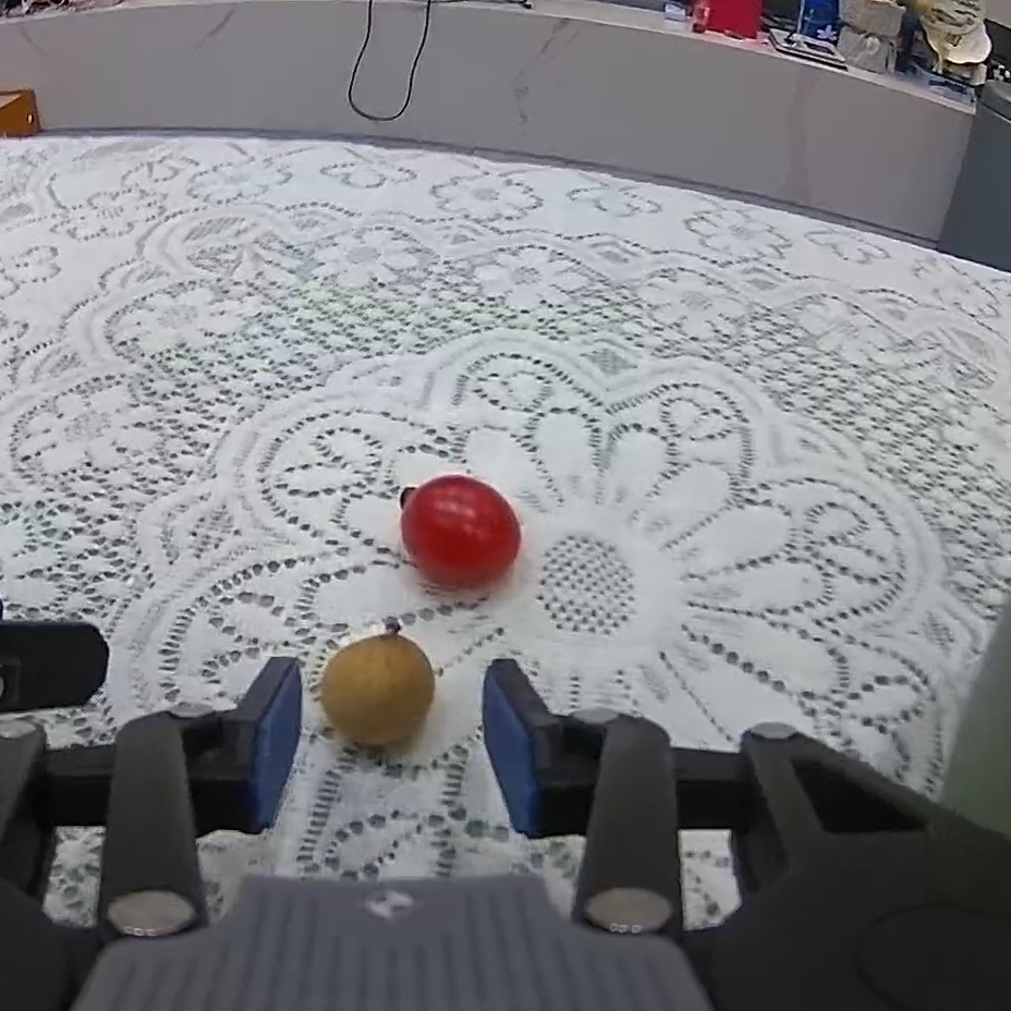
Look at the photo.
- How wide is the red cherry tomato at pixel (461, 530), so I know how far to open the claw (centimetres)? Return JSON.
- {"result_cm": 3.2}
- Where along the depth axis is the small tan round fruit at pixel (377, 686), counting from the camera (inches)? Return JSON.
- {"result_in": 7.1}
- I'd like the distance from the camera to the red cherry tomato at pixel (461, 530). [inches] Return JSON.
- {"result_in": 8.4}
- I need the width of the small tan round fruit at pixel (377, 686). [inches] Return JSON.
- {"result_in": 1.1}
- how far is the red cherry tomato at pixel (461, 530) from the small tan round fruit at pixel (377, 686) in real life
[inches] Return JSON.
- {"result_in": 2.1}
